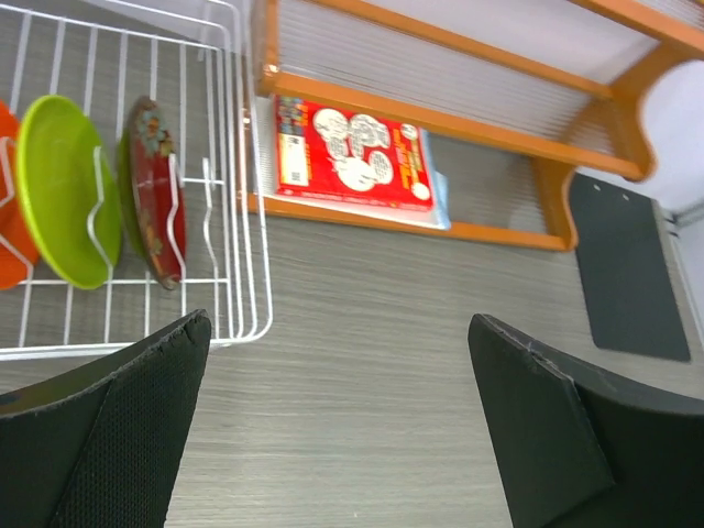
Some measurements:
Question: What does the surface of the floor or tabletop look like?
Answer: It's grey with a streaky, wood-grain look.

Question: i need the depth for the surface at (381, 474)
Answer: about 42.8 centimetres

Question: Looking at this photo, what's the depth of the black mat @ (629, 270)?
Answer: about 70.8 centimetres

Question: What's the z-distance of the surface at (208, 165) from the camera?
Answer: about 47.9 centimetres

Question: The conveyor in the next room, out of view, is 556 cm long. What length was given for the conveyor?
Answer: 556 cm

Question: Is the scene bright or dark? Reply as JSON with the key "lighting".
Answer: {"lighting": "bright"}

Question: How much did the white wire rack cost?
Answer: The photo doesn't show a price, so I can't tell.

